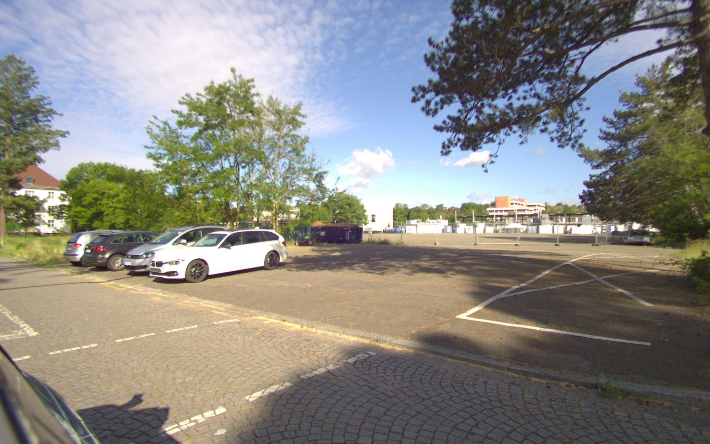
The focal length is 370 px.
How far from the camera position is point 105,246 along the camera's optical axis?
44.7 feet

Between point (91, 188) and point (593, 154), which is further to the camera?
point (91, 188)

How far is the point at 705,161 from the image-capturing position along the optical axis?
3088 cm

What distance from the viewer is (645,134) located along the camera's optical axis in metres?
37.1

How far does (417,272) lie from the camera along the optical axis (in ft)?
38.5

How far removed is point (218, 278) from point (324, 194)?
12564mm

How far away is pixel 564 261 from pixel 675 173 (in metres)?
26.6

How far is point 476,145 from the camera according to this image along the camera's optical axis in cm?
1207

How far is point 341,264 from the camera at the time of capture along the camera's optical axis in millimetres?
14331

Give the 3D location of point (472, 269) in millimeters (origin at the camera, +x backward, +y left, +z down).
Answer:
(-12234, -4077, 1563)

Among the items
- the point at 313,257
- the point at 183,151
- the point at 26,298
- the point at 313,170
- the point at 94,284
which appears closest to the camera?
the point at 26,298

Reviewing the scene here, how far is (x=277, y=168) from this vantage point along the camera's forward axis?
26.0 meters

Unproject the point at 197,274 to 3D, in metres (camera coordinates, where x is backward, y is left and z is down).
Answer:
(-10.65, 4.39, 1.50)

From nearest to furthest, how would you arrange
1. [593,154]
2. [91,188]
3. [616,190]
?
1. [616,190]
2. [593,154]
3. [91,188]

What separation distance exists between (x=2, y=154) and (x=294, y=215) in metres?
65.8

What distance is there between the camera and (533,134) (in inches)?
408

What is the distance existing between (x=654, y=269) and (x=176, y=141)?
23.0 m

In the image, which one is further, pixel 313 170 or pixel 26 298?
pixel 313 170

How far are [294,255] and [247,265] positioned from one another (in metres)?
7.33

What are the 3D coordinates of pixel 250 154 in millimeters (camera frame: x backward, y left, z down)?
(-21522, 5799, -3742)

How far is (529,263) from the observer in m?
13.3

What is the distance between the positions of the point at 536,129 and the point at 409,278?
5366 millimetres

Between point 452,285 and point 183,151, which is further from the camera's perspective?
point 183,151
